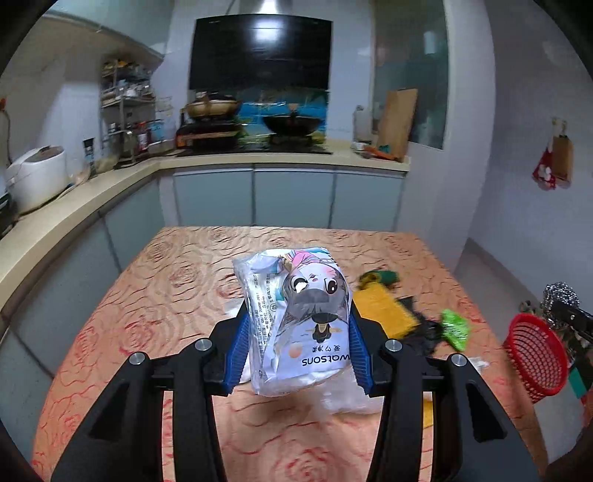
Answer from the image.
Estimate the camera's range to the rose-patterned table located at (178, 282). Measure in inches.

13.6 inches

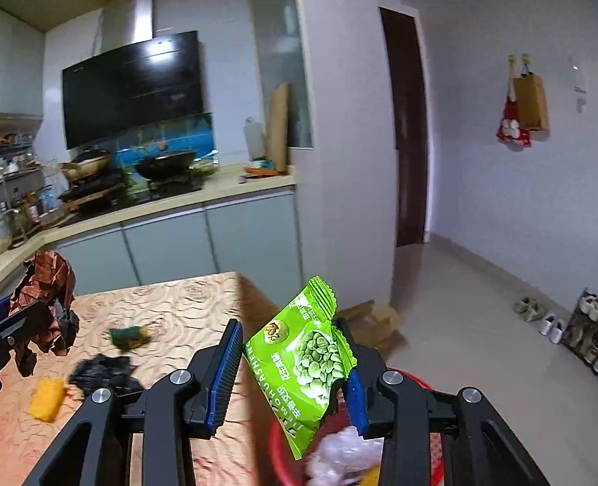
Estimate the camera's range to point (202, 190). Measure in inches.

42.6 inches

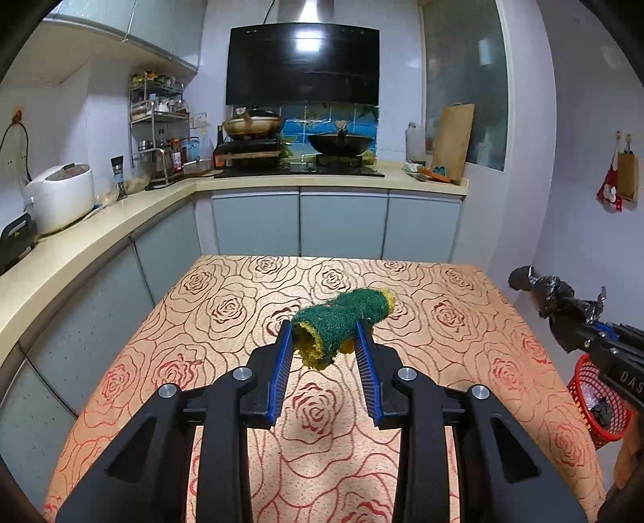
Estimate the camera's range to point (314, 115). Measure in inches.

49.4 inches

